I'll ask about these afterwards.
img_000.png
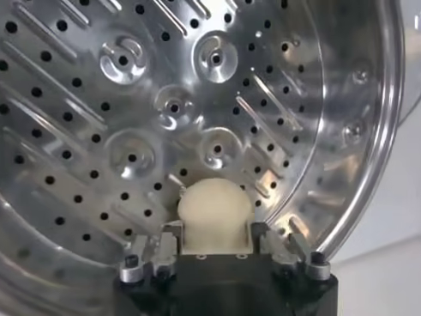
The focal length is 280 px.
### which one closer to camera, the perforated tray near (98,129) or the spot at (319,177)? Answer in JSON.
{"result": "perforated tray near (98,129)"}

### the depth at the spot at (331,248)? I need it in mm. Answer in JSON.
{"result_mm": 236}

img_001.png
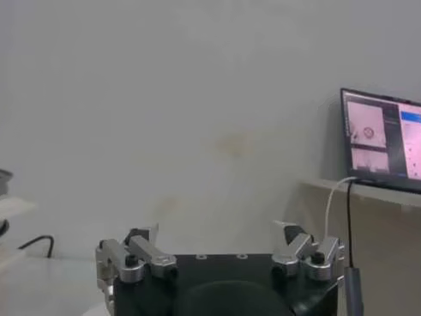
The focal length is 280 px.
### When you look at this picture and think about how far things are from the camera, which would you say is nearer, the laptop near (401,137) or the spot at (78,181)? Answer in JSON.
{"result": "spot at (78,181)"}

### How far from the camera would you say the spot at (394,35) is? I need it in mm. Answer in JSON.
{"result_mm": 846}

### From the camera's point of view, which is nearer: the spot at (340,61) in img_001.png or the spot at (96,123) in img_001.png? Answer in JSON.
{"result": "spot at (96,123) in img_001.png"}

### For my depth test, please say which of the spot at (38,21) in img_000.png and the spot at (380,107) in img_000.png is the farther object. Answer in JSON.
{"result": "spot at (380,107) in img_000.png"}

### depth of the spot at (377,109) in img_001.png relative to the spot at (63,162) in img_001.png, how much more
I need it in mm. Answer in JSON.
{"result_mm": 118}

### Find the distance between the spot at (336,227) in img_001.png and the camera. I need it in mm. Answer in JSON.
{"result_mm": 735}

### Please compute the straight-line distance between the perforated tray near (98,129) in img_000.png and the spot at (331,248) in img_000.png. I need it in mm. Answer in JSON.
{"result_mm": 210}

